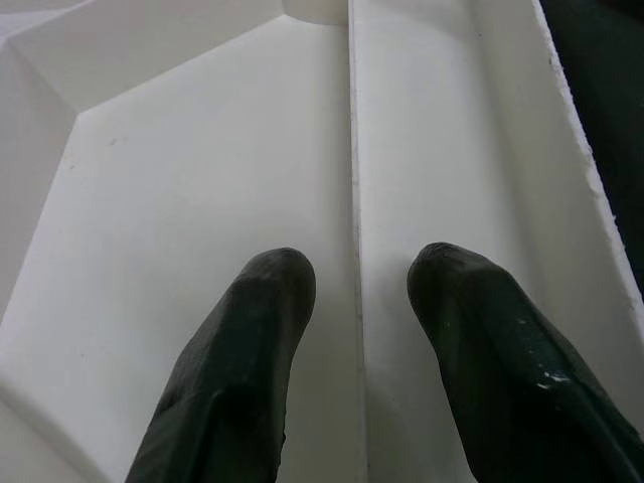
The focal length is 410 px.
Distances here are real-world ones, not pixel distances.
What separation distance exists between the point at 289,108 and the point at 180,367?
0.14 meters

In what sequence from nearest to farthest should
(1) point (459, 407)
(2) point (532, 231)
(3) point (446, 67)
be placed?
(1) point (459, 407), (2) point (532, 231), (3) point (446, 67)

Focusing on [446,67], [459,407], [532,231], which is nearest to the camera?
[459,407]

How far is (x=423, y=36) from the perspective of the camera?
17.3cm

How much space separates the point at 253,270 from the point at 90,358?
0.10m

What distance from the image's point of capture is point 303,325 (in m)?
0.09

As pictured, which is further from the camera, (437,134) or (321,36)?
(321,36)

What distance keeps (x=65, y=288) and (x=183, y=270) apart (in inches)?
2.14

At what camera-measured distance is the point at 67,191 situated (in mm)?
184

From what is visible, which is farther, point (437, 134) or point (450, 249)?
point (437, 134)

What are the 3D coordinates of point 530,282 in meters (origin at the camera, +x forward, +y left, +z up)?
(0.111, -0.056, -0.012)

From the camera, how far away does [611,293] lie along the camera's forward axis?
0.08 meters

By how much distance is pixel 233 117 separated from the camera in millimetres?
192

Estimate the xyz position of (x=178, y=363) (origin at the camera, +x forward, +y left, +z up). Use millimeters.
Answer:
(65, 23, -20)

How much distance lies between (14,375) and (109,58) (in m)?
0.15

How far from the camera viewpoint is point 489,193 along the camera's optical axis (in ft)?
0.43

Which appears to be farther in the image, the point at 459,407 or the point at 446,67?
the point at 446,67

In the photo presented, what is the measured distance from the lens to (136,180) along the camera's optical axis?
17.9 cm

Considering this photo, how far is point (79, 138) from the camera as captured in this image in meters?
0.20

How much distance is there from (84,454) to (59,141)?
0.15 metres

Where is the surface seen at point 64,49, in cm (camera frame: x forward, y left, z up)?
(19.4, 12.3, 9.0)

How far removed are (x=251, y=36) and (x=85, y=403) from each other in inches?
7.15

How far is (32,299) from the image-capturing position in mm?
160
